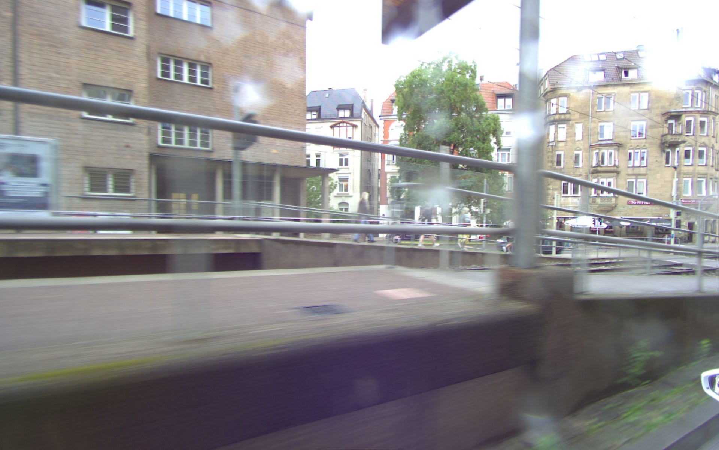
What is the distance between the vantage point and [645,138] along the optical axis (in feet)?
148

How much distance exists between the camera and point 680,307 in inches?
148

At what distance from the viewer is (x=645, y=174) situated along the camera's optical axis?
45.3 metres

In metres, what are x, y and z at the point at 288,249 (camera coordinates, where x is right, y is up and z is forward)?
(-2.06, -0.58, 10.33)

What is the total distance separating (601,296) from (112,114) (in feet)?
11.4

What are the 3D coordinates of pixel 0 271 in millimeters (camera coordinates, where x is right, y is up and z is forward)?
(-7384, -852, 7524)

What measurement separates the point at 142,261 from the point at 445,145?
7842 mm

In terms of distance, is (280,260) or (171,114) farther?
(280,260)

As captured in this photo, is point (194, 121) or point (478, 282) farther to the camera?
point (478, 282)

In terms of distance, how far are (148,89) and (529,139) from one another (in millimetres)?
2290

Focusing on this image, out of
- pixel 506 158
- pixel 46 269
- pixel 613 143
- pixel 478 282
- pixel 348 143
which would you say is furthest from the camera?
pixel 613 143

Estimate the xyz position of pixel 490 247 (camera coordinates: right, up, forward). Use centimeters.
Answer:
(87, -13, 249)

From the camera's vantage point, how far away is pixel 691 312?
156 inches

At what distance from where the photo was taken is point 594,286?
3570 mm

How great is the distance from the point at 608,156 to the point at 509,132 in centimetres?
5263

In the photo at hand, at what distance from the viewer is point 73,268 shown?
812cm

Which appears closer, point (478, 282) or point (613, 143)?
point (478, 282)

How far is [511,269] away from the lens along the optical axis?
258 cm

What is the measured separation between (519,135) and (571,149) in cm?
5217

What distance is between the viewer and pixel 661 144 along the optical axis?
146 feet

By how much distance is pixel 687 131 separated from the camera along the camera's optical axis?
4357cm

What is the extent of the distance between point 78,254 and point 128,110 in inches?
348

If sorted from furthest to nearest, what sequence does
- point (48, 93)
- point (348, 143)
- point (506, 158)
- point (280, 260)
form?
point (280, 260) → point (506, 158) → point (348, 143) → point (48, 93)
